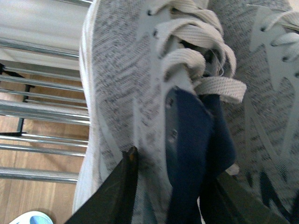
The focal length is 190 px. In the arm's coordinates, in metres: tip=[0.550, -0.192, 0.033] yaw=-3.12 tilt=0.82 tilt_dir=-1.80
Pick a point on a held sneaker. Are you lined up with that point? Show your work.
Held sneaker: at (121, 84)
Spot straight below the gripper: (165, 153)
Offset right in the picture ~ -0.026 m
Offset up in the picture ~ 0.040 m
Picture right, in the arm's axes = (cos(yaw), sin(yaw)) = (cos(-3.12), sin(-3.12)) = (-1.000, -0.022)
Picture up, in the arm's axes = (-sin(yaw), cos(yaw)) = (0.022, -1.000)
Move = offset right * picture right + offset up * picture up = -0.026 * (-1.000, -0.022) + 0.040 * (0.022, -1.000) = (0.027, -0.039) m
Target = tip + move = (0.550, -0.192) + (0.027, -0.039) = (0.577, -0.231) m
Distance to move = sqrt(0.027**2 + (-0.039)**2) = 0.047 m
Lined up (within 0.02 m)? 0.047 >= 0.02, so no
